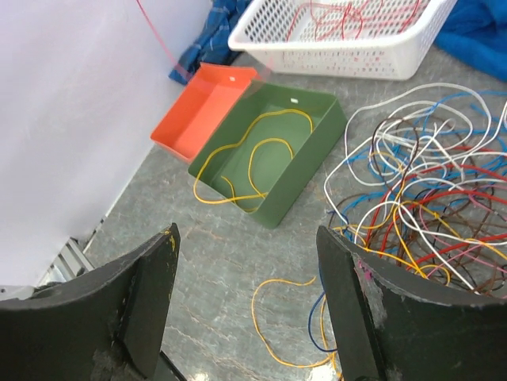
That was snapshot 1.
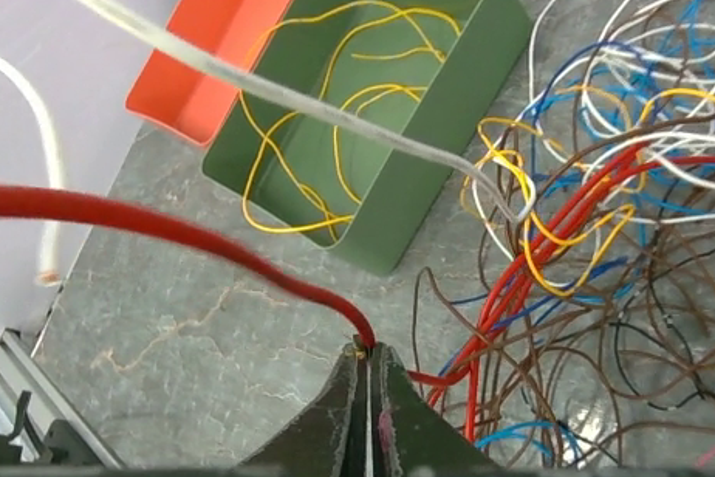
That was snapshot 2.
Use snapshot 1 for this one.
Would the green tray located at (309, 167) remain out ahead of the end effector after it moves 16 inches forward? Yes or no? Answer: no
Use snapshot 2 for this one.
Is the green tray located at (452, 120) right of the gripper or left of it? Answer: right
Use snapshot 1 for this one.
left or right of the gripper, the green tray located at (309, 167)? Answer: right
